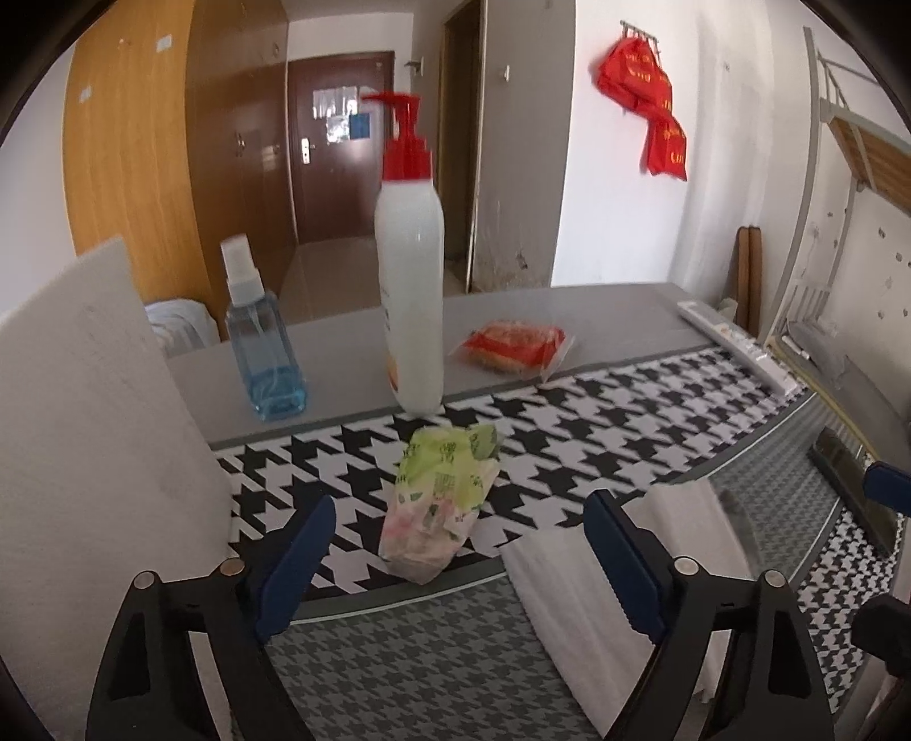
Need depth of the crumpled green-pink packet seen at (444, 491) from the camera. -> 0.160 m
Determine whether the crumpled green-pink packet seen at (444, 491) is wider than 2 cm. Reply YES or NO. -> YES
